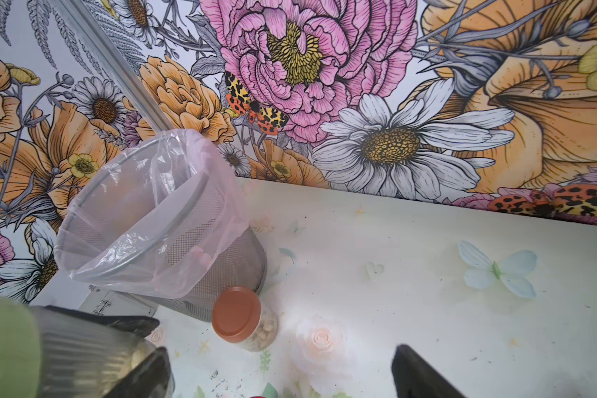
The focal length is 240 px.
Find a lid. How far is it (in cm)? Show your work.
Pixel: (236, 311)
Endpoints: (215, 303), (257, 324)
Size in the image = sqrt((257 - 215)^2 + (324 - 303)^2) = 47 px
True size ≈ 7.9 cm
Depth = focal length * true size / size in the image = 240 * 7.9 / 47 = 40.3 cm
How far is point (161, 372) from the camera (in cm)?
8.4
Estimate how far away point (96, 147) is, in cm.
59.0
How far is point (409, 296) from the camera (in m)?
0.415
